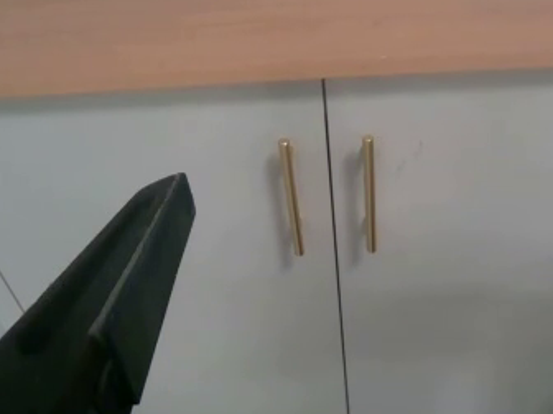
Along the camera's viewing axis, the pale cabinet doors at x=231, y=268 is 25.0 in out.
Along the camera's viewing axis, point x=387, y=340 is 28.2 in out.
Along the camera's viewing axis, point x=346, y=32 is 20.4 in out.
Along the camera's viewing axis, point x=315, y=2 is 23.9 in out.
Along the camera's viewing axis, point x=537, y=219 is 22.7 in out.
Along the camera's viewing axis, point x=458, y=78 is 18.6 in out.
